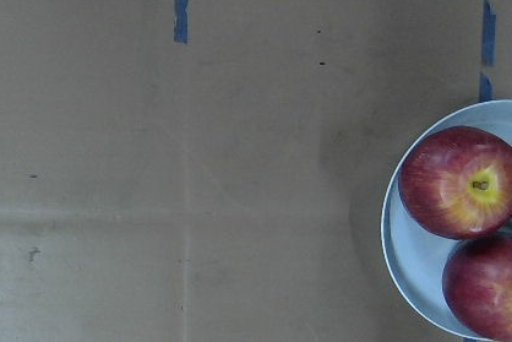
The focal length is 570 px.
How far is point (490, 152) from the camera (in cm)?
37.5
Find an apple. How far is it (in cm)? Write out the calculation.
Position in the image: (462, 178)
Edges: (462, 126), (462, 238)
Size in the image = 238 - 126 = 112 px
True size ~ 7.6 cm
Depth = focal length * true size / size in the image = 570 * 7.6 / 112 = 38.7 cm
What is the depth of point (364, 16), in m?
0.431
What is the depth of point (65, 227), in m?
0.447
